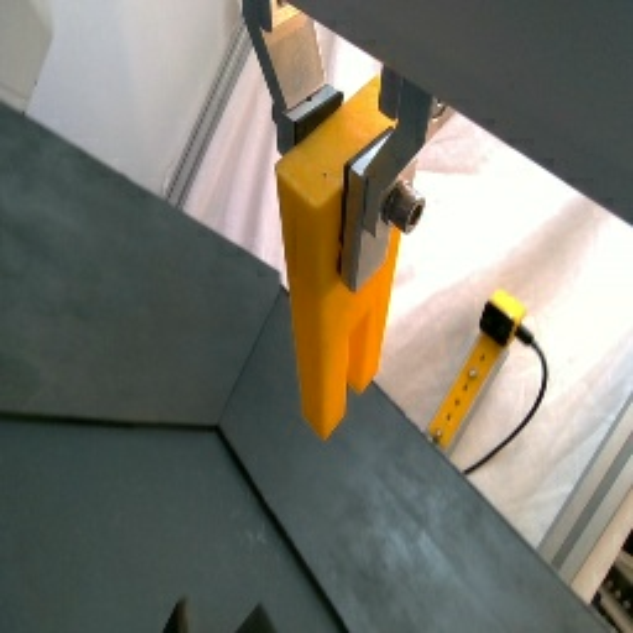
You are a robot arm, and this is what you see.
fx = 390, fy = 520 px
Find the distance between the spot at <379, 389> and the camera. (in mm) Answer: 546 mm
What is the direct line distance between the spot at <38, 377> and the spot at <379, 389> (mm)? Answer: 398 mm
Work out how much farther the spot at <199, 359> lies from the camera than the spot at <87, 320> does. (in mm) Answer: 115 mm
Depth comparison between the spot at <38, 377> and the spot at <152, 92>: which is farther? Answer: the spot at <152, 92>
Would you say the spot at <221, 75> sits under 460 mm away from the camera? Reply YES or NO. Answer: NO
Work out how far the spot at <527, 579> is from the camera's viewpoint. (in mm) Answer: 409 mm
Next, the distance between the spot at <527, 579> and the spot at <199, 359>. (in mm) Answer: 421 mm
